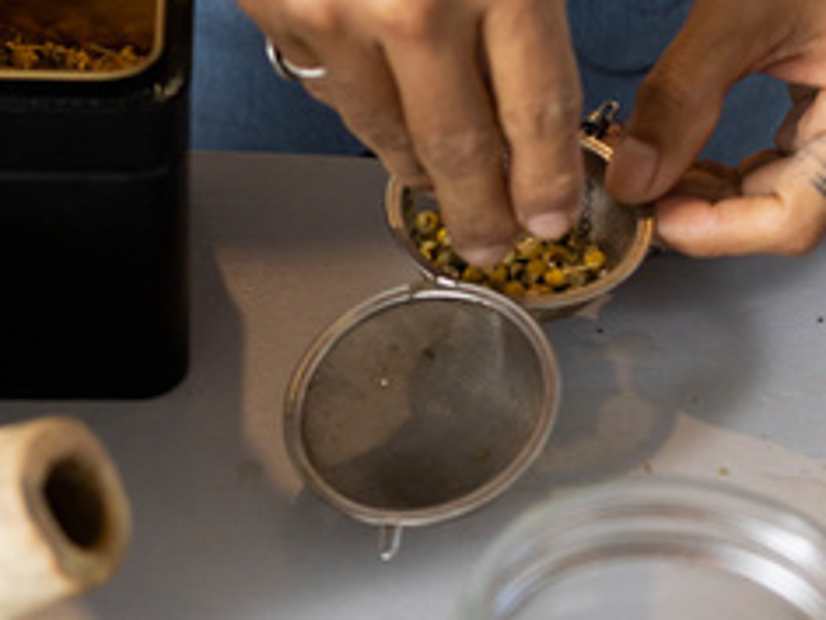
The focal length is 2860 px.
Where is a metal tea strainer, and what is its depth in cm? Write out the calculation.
Position in the image: (421, 404)
Endpoints: (302, 471), (544, 338)
Apparent size = sqrt((544 - 302)^2 + (471 - 338)^2) = 276 px
Actual size ≈ 5.9 cm
Distance from the camera = focal length * actual size / apparent size = 2860 * 5.9 / 276 = 61.1 cm
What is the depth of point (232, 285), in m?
0.653
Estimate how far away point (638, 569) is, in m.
0.545
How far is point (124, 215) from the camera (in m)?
0.583
